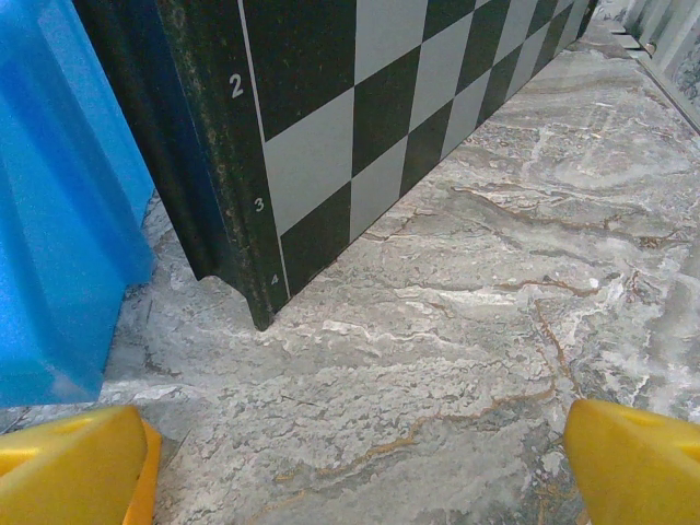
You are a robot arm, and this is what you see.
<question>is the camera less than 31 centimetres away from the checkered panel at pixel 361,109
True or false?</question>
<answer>True</answer>
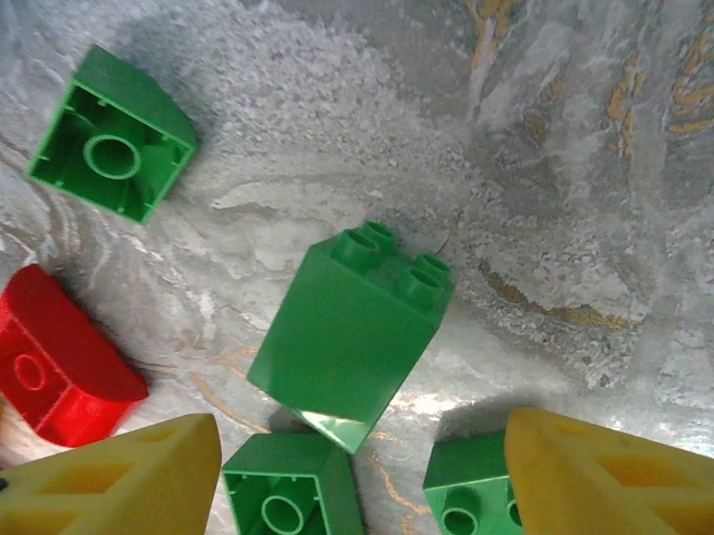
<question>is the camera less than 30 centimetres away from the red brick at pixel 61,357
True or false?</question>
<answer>True</answer>
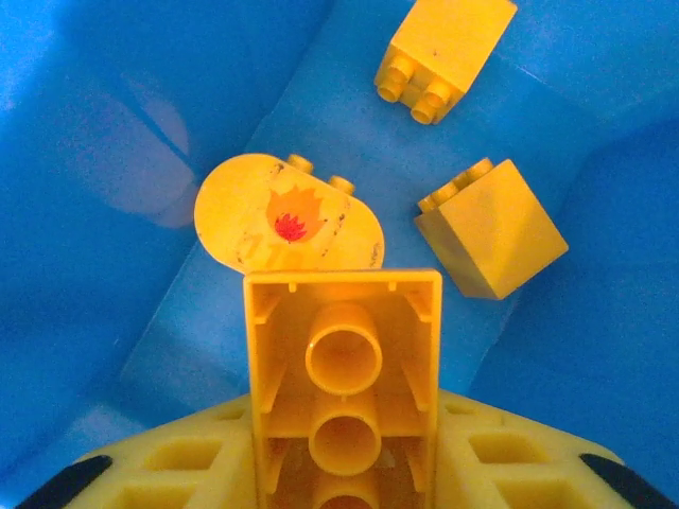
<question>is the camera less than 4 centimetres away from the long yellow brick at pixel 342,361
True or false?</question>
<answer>False</answer>
